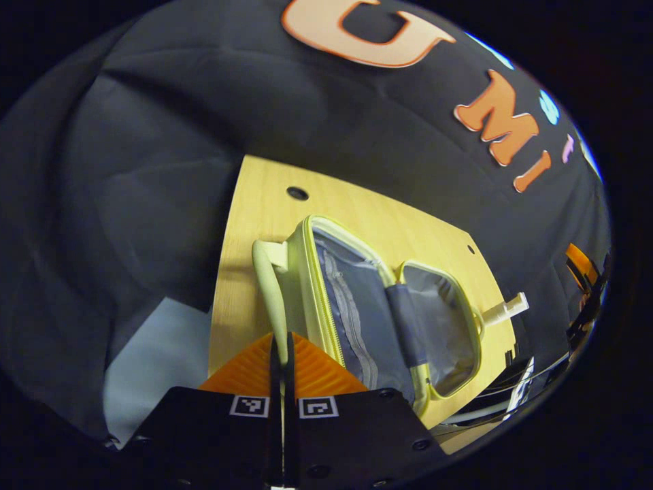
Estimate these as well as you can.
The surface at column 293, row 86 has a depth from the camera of 37.5 cm.
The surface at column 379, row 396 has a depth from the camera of 6.6 cm.
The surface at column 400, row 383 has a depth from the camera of 22.9 cm.
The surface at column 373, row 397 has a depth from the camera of 6.6 cm.
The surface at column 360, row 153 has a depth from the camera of 59.5 cm.
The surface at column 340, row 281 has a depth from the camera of 31.7 cm.
